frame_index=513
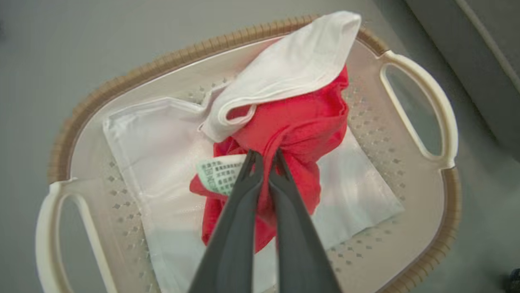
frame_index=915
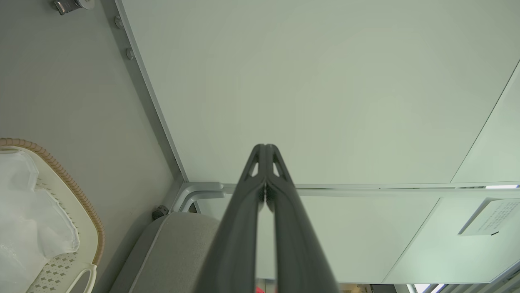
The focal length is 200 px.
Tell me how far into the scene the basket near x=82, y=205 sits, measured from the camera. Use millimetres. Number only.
368

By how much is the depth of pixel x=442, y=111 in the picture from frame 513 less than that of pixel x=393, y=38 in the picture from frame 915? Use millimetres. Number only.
353

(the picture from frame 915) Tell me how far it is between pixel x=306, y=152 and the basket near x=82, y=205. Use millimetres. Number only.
666

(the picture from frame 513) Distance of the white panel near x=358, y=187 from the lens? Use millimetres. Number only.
240

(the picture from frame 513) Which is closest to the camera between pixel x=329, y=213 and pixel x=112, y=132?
pixel x=112, y=132

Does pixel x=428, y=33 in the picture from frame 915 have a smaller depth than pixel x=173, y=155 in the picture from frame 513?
No.

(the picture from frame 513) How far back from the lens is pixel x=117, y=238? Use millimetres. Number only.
161

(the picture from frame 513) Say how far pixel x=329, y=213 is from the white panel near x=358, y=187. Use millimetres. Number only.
44

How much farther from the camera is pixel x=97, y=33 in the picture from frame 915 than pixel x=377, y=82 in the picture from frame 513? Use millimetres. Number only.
329

